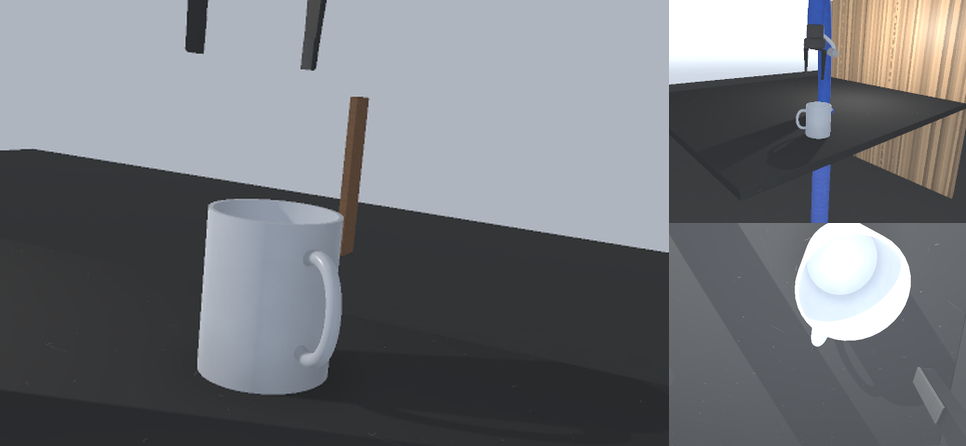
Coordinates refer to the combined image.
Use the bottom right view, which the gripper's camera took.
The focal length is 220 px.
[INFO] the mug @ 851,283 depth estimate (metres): 0.283
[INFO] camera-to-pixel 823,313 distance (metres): 0.228
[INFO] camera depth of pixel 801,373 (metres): 0.367
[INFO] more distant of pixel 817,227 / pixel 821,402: pixel 821,402
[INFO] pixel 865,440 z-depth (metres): 0.457
